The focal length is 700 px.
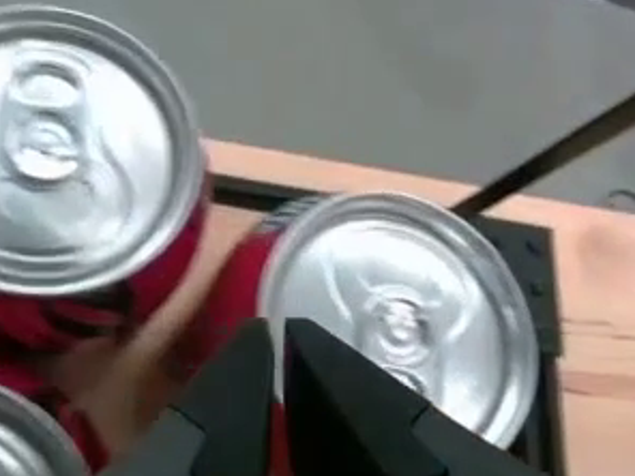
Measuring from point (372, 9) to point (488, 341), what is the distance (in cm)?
142.1

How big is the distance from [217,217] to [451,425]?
0.617ft

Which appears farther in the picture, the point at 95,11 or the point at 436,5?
the point at 436,5

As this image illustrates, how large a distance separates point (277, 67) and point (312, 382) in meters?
1.310

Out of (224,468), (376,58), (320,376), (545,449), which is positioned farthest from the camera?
(376,58)

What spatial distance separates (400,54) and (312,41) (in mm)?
193

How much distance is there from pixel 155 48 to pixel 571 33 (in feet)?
3.186

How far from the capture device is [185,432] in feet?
0.222

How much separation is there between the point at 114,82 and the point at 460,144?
53.91 inches

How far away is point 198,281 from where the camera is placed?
0.242 metres

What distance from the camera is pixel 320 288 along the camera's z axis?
0.143m

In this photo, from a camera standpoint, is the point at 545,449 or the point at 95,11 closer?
the point at 545,449

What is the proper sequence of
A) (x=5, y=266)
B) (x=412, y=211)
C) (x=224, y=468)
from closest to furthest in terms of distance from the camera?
(x=224, y=468) < (x=5, y=266) < (x=412, y=211)

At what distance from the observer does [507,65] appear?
5.144ft

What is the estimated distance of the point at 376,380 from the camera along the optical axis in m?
0.083

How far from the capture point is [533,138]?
1522 mm

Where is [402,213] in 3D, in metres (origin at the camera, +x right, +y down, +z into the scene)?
(0.018, -0.005, 0.156)

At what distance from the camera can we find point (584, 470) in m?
0.332

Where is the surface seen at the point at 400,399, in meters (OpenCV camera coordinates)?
(0.009, 0.018, 0.078)

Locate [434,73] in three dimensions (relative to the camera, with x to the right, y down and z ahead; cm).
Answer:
(23.5, -33.9, 148.5)

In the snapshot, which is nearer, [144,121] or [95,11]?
[144,121]

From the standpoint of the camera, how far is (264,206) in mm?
294

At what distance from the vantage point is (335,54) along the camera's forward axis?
4.627 feet
